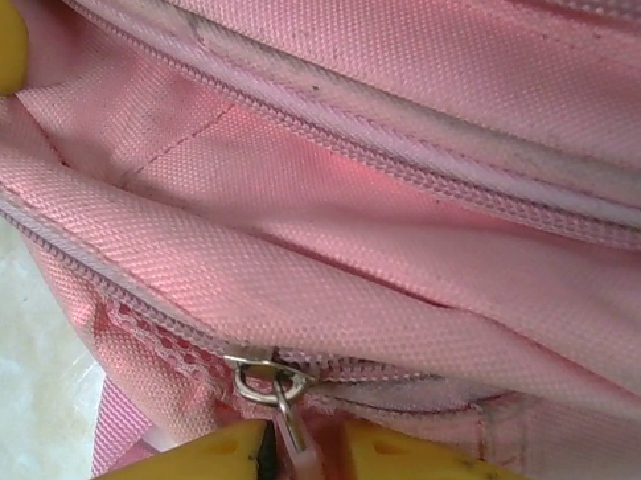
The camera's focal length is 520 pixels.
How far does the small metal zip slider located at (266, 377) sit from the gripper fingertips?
0.021 meters
